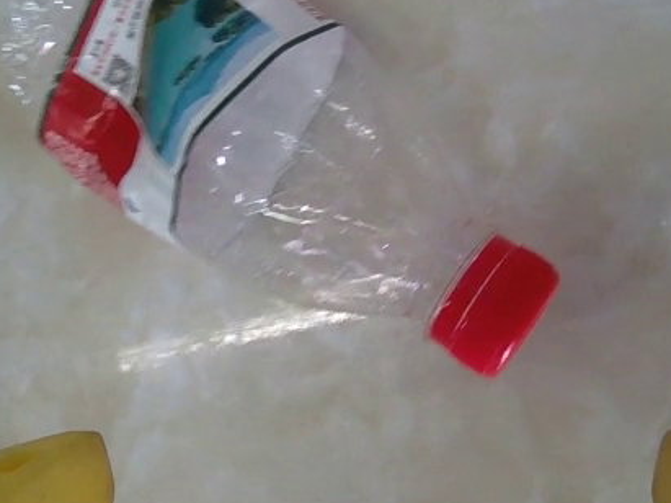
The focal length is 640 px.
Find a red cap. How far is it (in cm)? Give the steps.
Position in the image: (493, 302)
Endpoints: (455, 357), (533, 254)
Apparent size = √((533 - 455)² + (357 - 254)²) = 129 px
Physical size ≈ 3.0 cm
Distance = focal length · physical size / apparent size = 640 · 3.0 / 129 = 14.9 cm
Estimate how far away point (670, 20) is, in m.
0.165
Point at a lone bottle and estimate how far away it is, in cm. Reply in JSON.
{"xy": [283, 190], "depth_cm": 17.9}
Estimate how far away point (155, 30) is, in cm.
16.8
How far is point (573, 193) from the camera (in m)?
0.175
